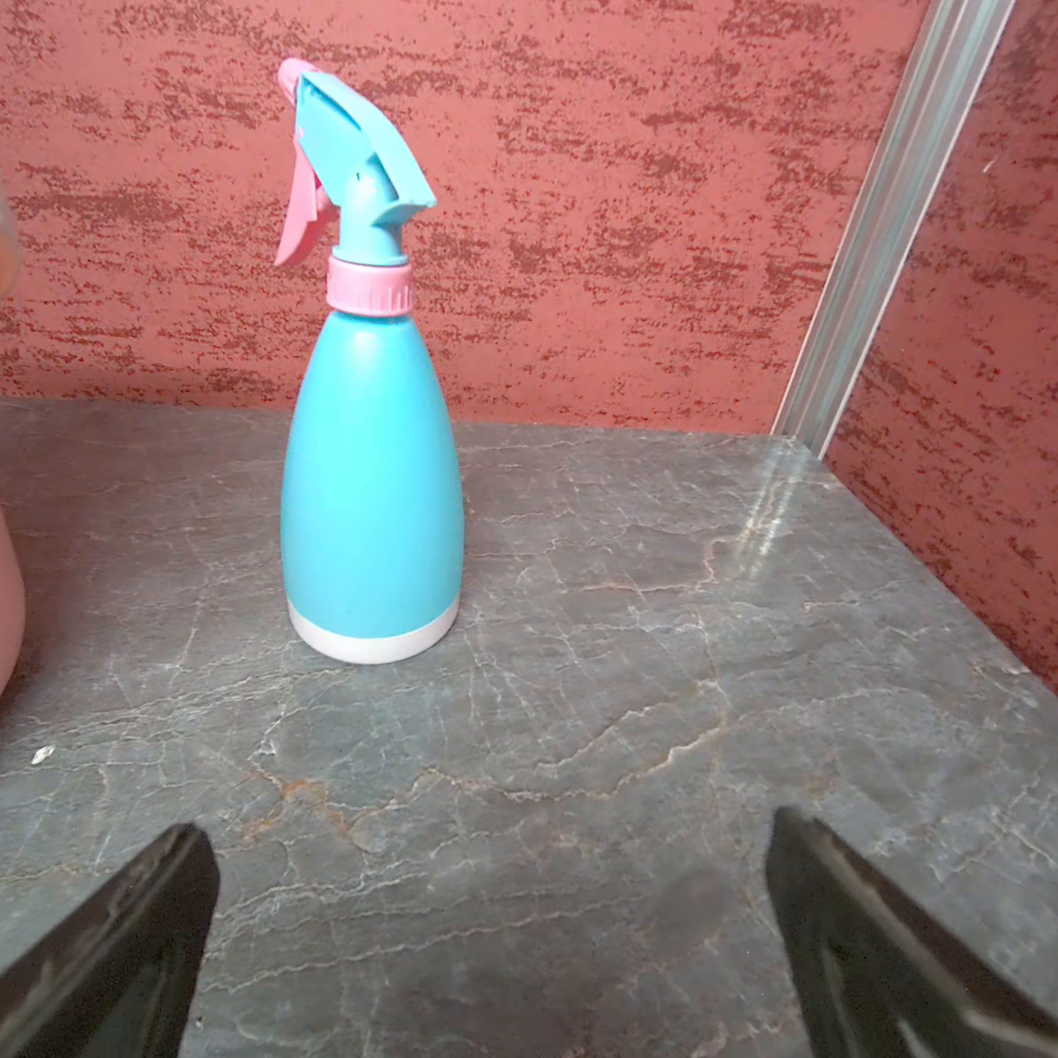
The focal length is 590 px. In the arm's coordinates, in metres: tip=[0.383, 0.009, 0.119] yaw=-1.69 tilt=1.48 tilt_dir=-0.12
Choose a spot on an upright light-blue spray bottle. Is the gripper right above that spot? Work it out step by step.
Upright light-blue spray bottle: at (373, 477)
Going straight down, the gripper lands: below the image
Error right in the image ≈ -0.043 m
Error up in the image ≈ 0.143 m
Image right, in the arm's axes = (cos(yaw), sin(yaw)) = (cos(-1.69), sin(-1.69)) = (-0.119, -0.993)
Image up, in the arm's axes = (-sin(yaw), cos(yaw)) = (0.993, -0.119)
Move = error right × image right + error up × image up = -0.043 × (-0.119, -0.993) + 0.143 × (0.993, -0.119) = (0.147, 0.026) m
New position = tip + move = (0.383, 0.009) + (0.147, 0.026) = (0.530, 0.035) m
Length of the move = √(0.147² + 0.026²) = 0.149 m
Lined up (within 0.02 m)? 0.149 ≥ 0.02, so no
